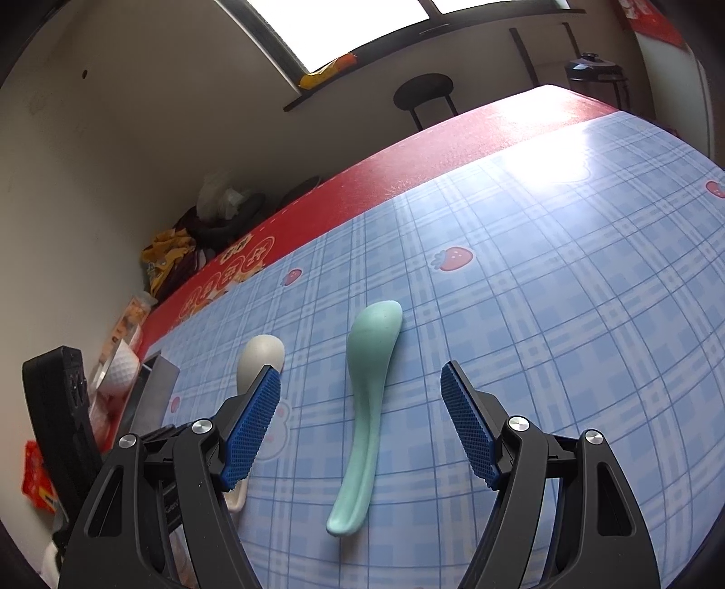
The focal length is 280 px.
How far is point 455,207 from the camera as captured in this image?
0.720 ft

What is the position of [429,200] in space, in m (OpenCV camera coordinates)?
(0.068, -0.095, 0.248)

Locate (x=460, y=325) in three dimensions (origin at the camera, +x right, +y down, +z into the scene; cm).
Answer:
(5.8, 1.3, 14.9)

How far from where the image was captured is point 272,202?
1199 millimetres

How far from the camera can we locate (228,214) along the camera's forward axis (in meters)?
1.00

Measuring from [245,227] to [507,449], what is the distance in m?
1.15

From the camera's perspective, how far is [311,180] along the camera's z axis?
1.10 metres

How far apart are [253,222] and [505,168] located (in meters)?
1.10

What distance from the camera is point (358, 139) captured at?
3.312 ft

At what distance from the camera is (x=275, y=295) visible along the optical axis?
29.5 centimetres

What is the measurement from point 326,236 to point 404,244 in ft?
0.40

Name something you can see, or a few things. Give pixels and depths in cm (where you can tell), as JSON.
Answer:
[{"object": "teal spoon", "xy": [369, 394], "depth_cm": 14.2}, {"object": "white cup", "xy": [120, 369]}]

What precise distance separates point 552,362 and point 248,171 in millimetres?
1302

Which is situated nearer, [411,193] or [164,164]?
[411,193]

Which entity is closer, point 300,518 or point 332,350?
point 300,518

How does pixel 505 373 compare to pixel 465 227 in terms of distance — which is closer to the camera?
pixel 505 373

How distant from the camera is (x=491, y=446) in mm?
65

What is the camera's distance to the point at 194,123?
0.91m
